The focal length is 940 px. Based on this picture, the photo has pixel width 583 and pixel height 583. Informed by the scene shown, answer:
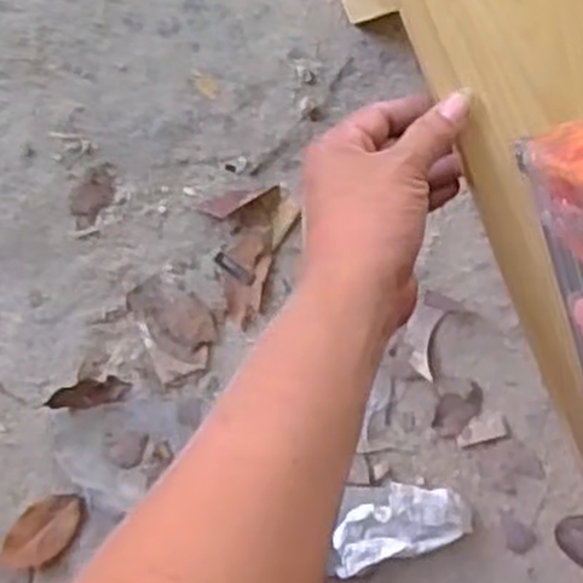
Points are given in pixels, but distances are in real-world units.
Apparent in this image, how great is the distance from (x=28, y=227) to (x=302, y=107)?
0.285m

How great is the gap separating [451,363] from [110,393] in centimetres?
34.2

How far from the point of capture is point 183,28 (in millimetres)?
850

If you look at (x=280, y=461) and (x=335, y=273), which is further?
(x=335, y=273)

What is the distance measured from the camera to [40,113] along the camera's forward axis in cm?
85.8

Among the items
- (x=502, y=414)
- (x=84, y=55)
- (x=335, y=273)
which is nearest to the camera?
(x=335, y=273)

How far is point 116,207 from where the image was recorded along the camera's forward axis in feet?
2.941

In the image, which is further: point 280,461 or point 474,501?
point 474,501

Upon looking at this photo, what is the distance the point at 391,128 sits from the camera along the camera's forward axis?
1.628ft

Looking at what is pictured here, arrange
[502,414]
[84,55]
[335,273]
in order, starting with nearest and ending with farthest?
1. [335,273]
2. [84,55]
3. [502,414]

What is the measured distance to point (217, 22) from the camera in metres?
0.852

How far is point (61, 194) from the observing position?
883 millimetres

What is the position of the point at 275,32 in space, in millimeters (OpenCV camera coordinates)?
(-16, -244, 861)

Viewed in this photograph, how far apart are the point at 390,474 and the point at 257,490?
67.9 cm

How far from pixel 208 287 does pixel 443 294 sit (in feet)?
0.764

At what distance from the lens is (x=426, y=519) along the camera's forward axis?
0.942 meters

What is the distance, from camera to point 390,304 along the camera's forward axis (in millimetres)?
418

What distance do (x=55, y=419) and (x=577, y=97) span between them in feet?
2.079

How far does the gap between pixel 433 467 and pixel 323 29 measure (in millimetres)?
458

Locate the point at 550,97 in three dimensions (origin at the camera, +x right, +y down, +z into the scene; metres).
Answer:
(0.139, -0.104, 0.492)

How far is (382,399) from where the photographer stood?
3.155ft

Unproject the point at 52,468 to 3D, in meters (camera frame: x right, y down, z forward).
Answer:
(-0.237, 0.174, 0.955)

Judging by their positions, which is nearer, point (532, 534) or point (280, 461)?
point (280, 461)
